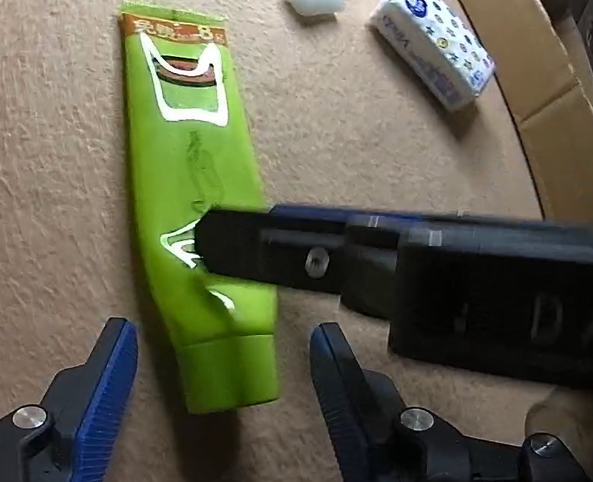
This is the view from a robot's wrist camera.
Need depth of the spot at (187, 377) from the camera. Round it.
5 inches
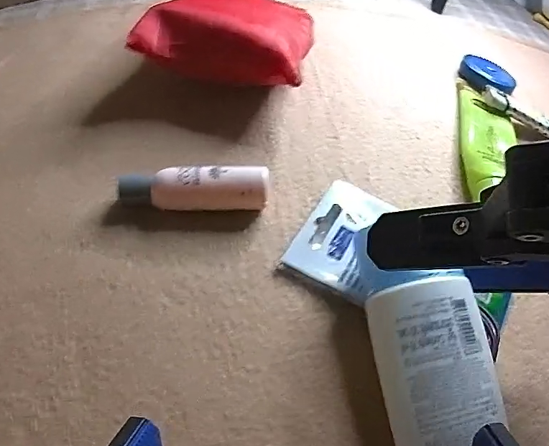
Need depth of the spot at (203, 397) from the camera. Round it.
6 inches
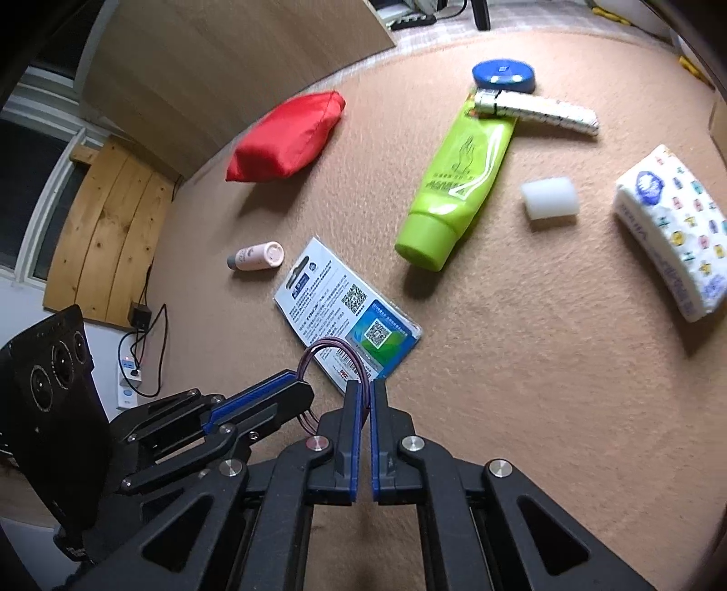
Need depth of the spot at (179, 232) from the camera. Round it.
17 inches
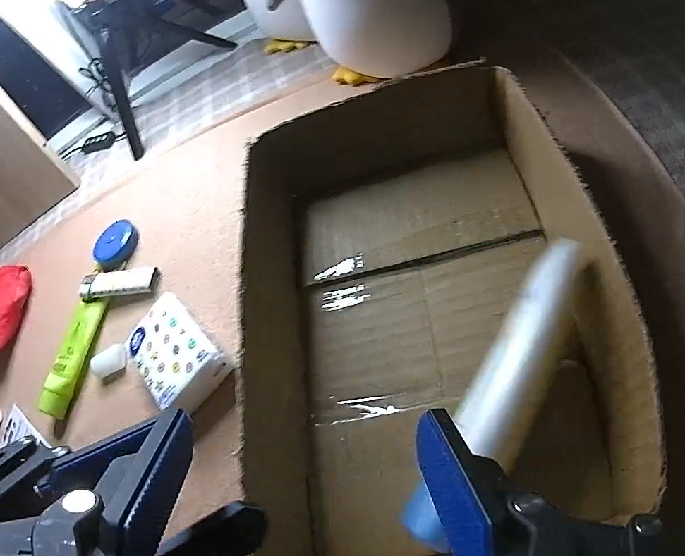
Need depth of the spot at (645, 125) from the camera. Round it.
10 inches
